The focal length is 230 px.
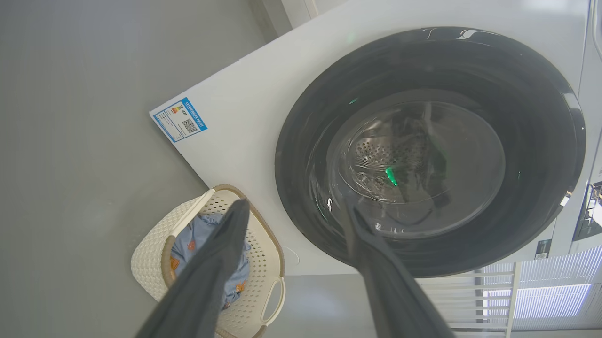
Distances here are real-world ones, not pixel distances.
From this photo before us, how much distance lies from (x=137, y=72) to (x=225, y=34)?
1.326 ft

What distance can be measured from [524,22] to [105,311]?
27.67 inches

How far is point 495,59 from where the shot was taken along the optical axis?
0.271 m

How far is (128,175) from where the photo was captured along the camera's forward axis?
0.433 m

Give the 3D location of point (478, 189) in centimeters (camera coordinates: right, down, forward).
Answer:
(32.1, 4.8, 41.5)

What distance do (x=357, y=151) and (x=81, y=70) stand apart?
1.717 ft

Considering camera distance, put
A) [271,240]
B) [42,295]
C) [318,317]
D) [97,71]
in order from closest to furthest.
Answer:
[42,295] → [97,71] → [271,240] → [318,317]

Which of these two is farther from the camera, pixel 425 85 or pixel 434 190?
pixel 434 190

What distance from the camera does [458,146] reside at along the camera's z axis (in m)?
0.403

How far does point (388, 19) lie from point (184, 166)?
49.4cm

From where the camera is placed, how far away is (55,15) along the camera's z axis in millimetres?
371

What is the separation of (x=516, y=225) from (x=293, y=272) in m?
0.545

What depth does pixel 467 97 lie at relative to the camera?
31.8 cm

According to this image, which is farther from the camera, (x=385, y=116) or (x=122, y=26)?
(x=122, y=26)

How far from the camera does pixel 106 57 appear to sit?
0.439 m

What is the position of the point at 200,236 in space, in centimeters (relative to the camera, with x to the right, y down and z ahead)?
(-19.7, 14.6, 46.4)

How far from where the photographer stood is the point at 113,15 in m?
0.463

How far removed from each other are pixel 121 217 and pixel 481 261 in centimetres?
66.5

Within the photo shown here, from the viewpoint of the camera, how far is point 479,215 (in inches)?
16.76

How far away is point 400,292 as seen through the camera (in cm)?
6.7

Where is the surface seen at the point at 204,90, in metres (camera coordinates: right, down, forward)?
(-0.168, -0.129, 0.412)

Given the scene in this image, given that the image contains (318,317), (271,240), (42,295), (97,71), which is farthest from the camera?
(318,317)

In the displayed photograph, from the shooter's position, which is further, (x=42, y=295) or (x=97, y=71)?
(x=97, y=71)
